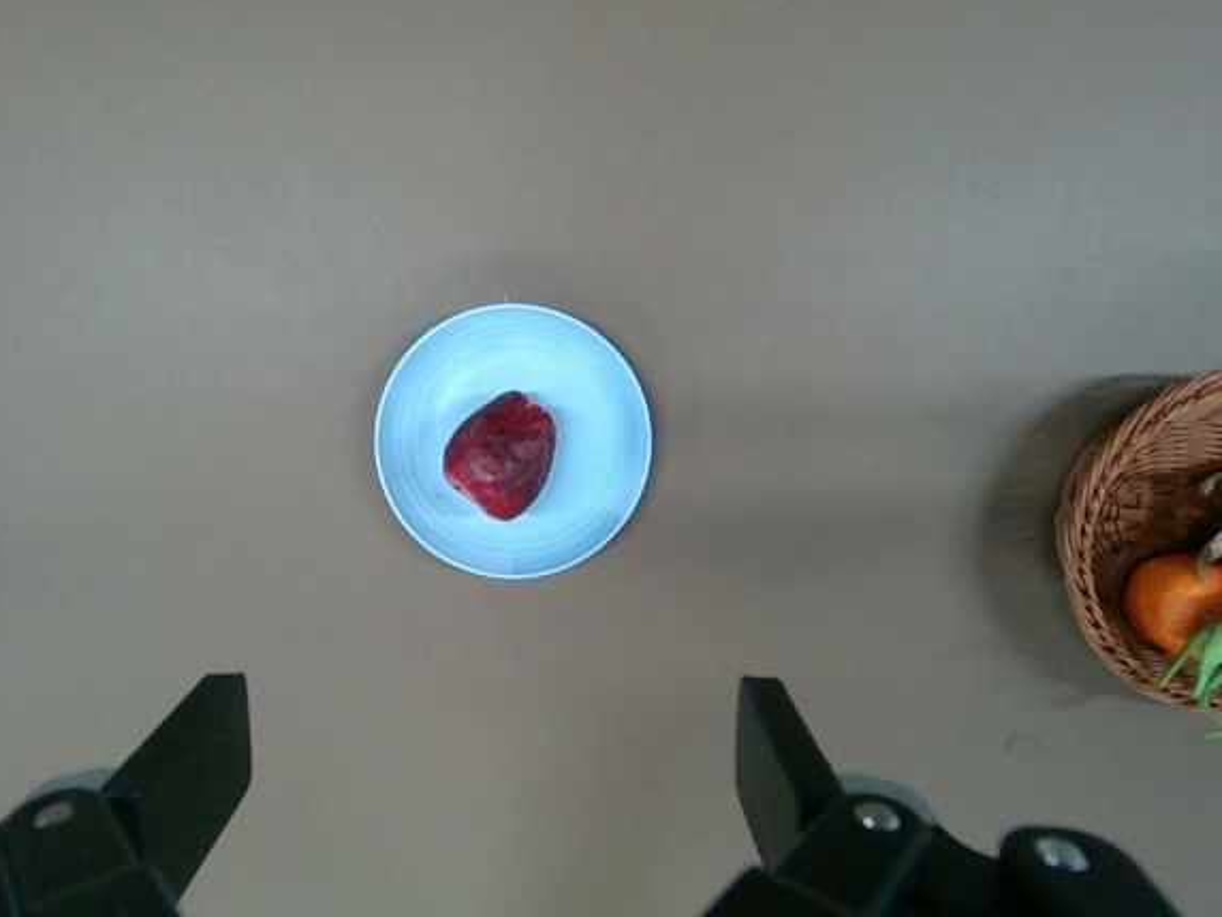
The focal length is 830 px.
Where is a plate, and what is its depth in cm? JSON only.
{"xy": [590, 383], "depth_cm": 60.7}
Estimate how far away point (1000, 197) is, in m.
0.602
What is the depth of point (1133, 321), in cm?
61.1
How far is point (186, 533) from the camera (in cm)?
62.5
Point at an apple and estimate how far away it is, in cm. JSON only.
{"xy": [503, 454], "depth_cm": 53.8}
